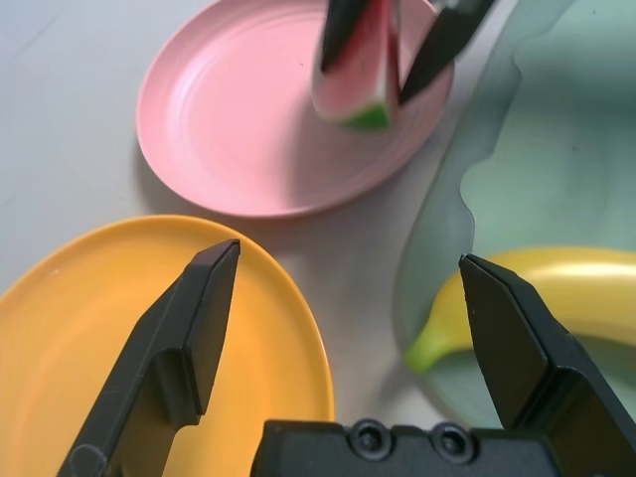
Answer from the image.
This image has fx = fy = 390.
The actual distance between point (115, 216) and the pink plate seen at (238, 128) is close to 98 millimeters.
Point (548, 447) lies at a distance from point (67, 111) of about 368 millimeters.
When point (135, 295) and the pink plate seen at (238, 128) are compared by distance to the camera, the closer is point (135, 295).
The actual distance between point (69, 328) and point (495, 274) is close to 224 millimeters.
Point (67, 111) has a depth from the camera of 309 millimeters.
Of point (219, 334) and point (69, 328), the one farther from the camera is point (69, 328).
